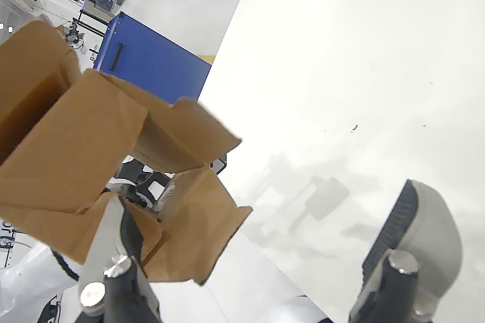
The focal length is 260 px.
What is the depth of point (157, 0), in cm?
452.3
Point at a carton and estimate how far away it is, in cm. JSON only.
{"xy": [41, 154], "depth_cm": 11.5}
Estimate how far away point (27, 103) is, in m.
0.112
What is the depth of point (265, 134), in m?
0.439
